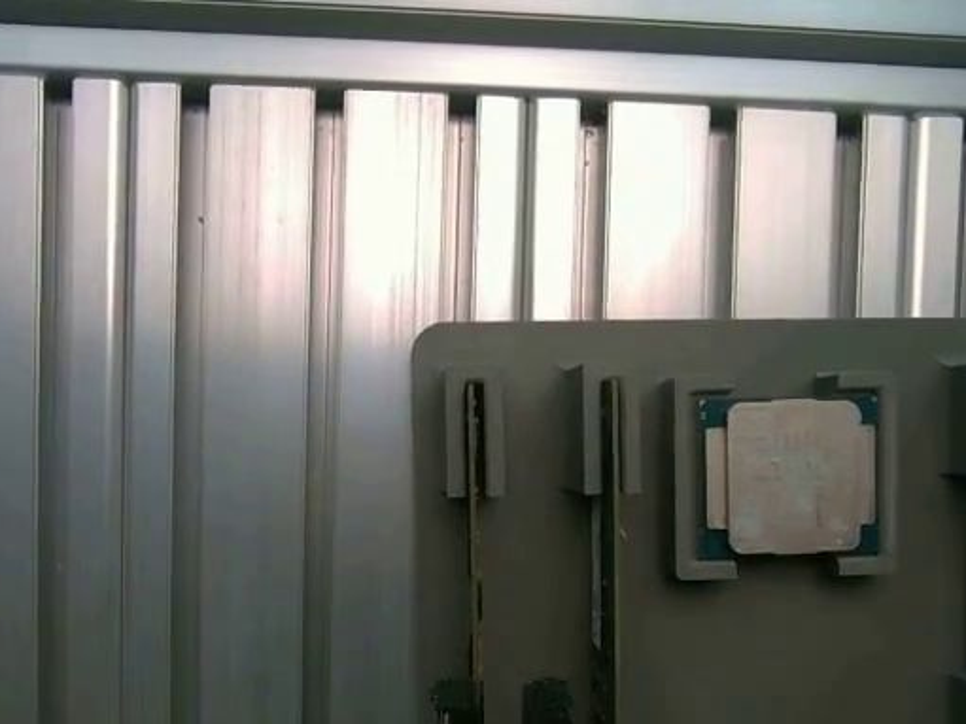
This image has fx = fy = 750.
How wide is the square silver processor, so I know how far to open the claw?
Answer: 4.8 centimeters
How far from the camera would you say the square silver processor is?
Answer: 20.7 centimeters
